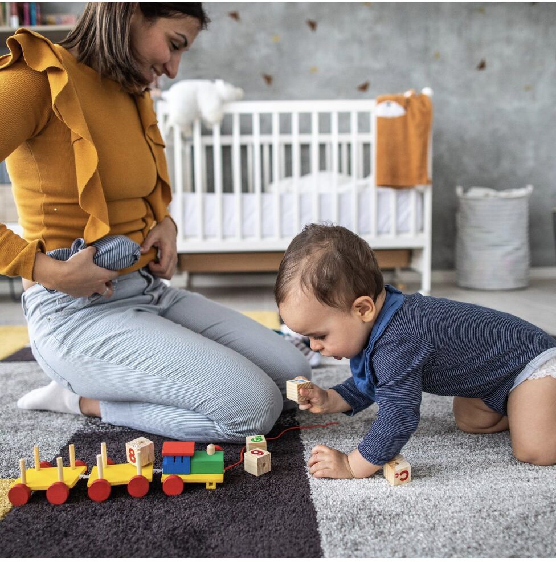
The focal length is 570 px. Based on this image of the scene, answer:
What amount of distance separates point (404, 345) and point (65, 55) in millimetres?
790

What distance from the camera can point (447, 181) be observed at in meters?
3.16

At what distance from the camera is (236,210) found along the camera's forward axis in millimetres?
2625

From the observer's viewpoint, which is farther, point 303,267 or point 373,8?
point 373,8

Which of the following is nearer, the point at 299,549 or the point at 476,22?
the point at 299,549

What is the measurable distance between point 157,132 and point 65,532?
2.76ft

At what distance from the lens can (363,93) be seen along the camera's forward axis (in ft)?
10.1

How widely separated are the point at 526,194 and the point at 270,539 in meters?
2.61

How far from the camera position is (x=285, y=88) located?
10.0 feet

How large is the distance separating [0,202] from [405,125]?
1931 millimetres

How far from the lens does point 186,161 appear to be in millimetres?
2918

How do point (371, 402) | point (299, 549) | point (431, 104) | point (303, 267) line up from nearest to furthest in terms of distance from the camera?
point (299, 549) → point (303, 267) → point (371, 402) → point (431, 104)

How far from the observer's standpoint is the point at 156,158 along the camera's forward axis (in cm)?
124

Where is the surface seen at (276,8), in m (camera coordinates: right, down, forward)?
(-0.01, -1.41, 2.98)

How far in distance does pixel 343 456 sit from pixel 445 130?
2.61 m

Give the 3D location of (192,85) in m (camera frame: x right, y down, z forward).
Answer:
(-0.37, -0.84, 2.47)

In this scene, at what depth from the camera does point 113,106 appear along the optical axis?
3.66 feet

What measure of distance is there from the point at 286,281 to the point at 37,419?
0.64 m

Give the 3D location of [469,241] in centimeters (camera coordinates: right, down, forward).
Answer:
(97, -20, 291)

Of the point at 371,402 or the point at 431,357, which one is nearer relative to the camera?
the point at 431,357

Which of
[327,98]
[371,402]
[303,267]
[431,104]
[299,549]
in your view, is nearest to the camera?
[299,549]

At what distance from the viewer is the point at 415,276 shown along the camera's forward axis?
3.23 metres

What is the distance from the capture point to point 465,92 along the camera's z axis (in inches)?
121
